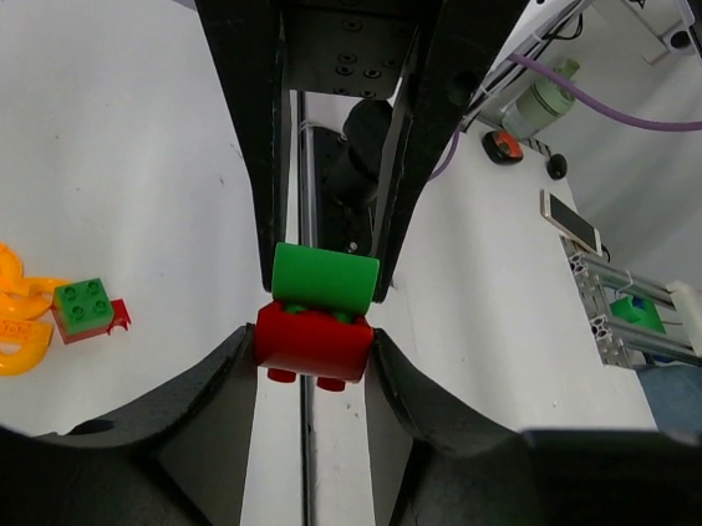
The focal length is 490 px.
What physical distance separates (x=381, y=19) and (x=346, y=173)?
411mm

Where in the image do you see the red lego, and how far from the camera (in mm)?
[314, 342], 136 mm

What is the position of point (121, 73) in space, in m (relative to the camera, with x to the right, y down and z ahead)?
(-0.246, -0.202, 0.513)

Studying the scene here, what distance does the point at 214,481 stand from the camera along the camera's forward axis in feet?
0.294

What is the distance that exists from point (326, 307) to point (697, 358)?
0.946m

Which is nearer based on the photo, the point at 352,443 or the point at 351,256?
the point at 351,256

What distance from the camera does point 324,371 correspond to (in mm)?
139

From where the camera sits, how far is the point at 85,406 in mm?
342

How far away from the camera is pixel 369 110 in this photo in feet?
1.601

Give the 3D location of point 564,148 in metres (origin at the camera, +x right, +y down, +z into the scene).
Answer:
(0.450, -0.241, 1.049)

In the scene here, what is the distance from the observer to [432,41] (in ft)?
0.388

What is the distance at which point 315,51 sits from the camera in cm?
16.0

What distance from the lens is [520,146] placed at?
3.203ft

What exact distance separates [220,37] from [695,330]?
3.309 feet

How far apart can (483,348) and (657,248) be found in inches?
26.47

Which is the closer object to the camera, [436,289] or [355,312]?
[355,312]

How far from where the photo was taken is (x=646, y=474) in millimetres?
32

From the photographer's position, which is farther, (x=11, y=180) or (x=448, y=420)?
(x=11, y=180)
